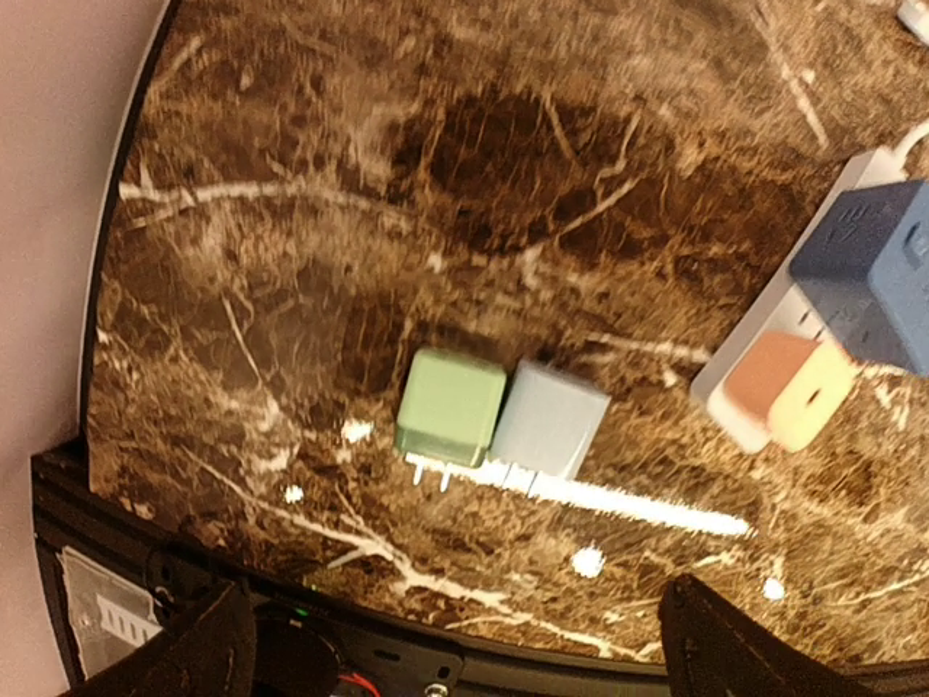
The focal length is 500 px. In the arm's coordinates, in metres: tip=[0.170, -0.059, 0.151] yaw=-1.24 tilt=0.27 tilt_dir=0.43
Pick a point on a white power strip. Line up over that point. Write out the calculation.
White power strip: pixel (781, 308)
Spot straight below the gripper: (468, 436)
Error right in the picture ~ 0.143 m
Error up in the picture ~ 0.054 m
Picture right, in the arm's axes = (cos(yaw), sin(yaw)) = (cos(-1.24), sin(-1.24)) = (0.325, -0.946)
Picture up, in the arm's axes = (-sin(yaw), cos(yaw)) = (0.946, 0.325)
Move = error right * picture right + error up * picture up = 0.143 * (0.325, -0.946) + 0.054 * (0.946, 0.325) = (0.098, -0.118) m
Target = tip + move = (0.170, -0.059) + (0.098, -0.118) = (0.268, -0.177) m
Length of the move = sqrt(0.098**2 + (-0.118)**2) = 0.153 m
Lined up already (within 0.02 m)? 0.153 >= 0.02, so no
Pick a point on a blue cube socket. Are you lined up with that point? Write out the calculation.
Blue cube socket: pixel (860, 269)
Spot straight below the gripper: (468, 436)
Error right in the picture ~ 0.145 m
Error up in the picture ~ 0.073 m
Picture right, in the arm's axes = (cos(yaw), sin(yaw)) = (cos(-1.24), sin(-1.24)) = (0.325, -0.946)
Picture up, in the arm's axes = (-sin(yaw), cos(yaw)) = (0.946, 0.325)
Move = error right * picture right + error up * picture up = 0.145 * (0.325, -0.946) + 0.073 * (0.946, 0.325) = (0.116, -0.113) m
Target = tip + move = (0.170, -0.059) + (0.116, -0.113) = (0.286, -0.172) m
Length of the move = sqrt(0.116**2 + (-0.113)**2) = 0.162 m
Lined up (within 0.02 m)? 0.162 >= 0.02, so no
